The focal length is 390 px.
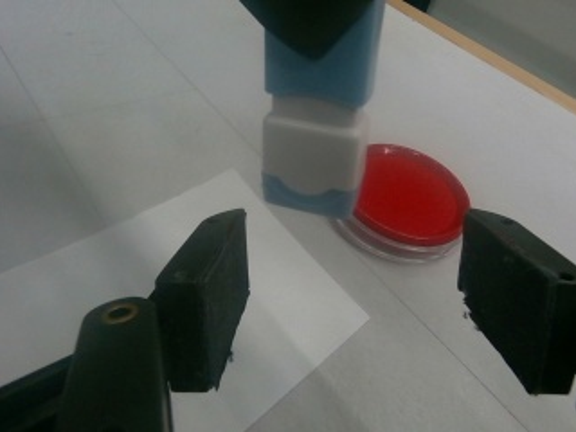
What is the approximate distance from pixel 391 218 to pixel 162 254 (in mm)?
109

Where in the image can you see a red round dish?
(409, 200)

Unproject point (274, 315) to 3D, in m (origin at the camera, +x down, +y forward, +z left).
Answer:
(0.041, 0.163, 0.005)

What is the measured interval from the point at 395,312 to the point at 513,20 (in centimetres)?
165.6

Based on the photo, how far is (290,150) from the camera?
0.085 metres

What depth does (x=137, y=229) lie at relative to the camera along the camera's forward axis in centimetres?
18.2

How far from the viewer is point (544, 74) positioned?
1393 millimetres

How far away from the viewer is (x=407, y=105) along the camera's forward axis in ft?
0.981

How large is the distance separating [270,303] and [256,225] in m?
0.042

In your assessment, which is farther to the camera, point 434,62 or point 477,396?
point 434,62

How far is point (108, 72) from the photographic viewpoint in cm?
26.7

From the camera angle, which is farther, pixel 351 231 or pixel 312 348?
pixel 351 231

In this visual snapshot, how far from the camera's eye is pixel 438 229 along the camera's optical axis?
193mm

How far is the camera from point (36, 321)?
149 mm

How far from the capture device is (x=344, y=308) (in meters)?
0.170

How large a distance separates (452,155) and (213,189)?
6.52 inches

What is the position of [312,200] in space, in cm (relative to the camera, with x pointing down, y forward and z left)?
(-0.4, 9.1, -0.6)

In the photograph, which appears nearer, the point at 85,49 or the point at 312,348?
the point at 312,348
